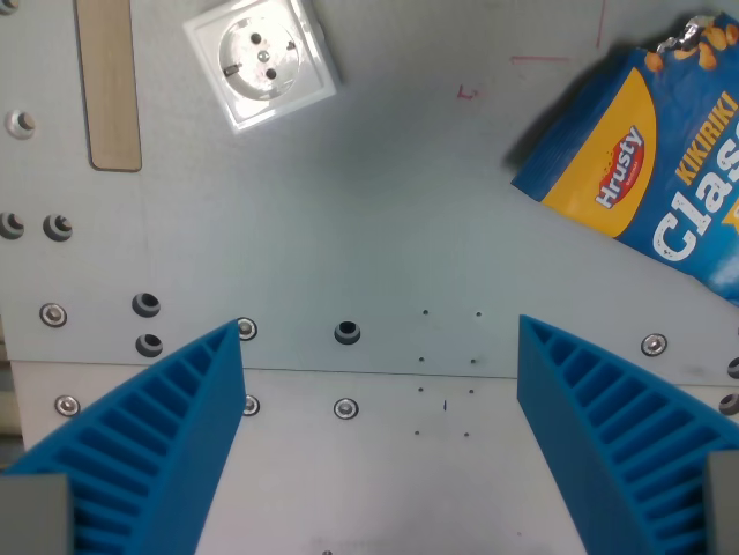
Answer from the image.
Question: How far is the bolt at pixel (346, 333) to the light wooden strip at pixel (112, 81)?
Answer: 10.8in

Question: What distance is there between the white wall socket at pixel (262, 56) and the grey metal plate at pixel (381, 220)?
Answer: 6.3in

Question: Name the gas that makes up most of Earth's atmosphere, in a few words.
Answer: Nitrogen

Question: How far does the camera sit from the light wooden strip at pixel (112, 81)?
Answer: 20.2in

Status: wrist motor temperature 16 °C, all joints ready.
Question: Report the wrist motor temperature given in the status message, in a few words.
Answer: 16 °C

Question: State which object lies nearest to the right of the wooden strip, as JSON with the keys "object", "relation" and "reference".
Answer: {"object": "white wall socket", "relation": "next to", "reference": "wooden strip"}

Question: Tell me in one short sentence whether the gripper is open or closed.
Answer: The gripper is open.

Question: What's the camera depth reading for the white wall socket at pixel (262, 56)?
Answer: 18.5in

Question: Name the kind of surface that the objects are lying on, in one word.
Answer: Metal

